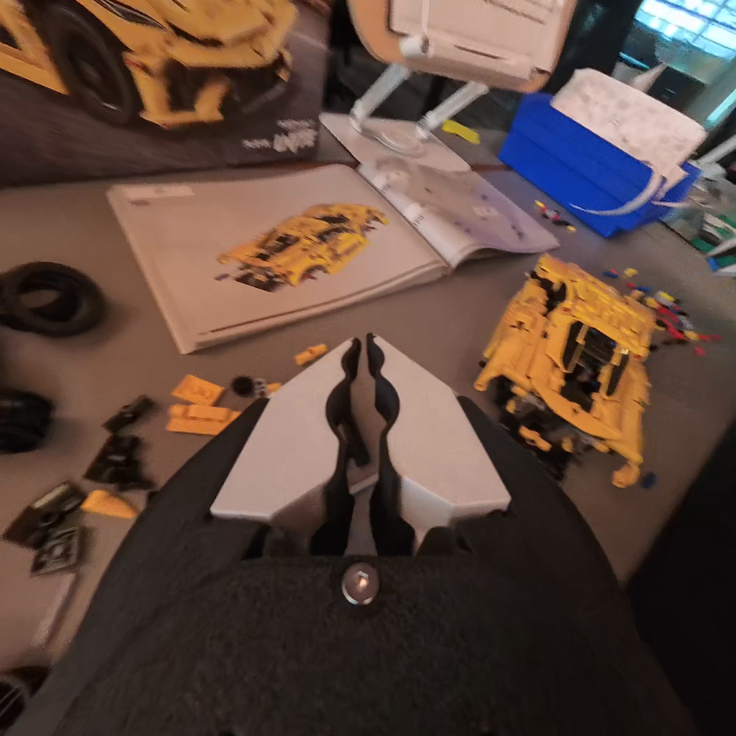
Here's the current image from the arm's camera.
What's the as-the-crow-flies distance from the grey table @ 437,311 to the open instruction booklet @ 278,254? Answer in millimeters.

roughly 159 mm

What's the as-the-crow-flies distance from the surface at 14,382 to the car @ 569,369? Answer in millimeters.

roughly 341 mm

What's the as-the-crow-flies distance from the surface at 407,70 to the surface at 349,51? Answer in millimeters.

roughly 2264 mm

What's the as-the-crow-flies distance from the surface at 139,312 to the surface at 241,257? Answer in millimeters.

roughly 90 mm

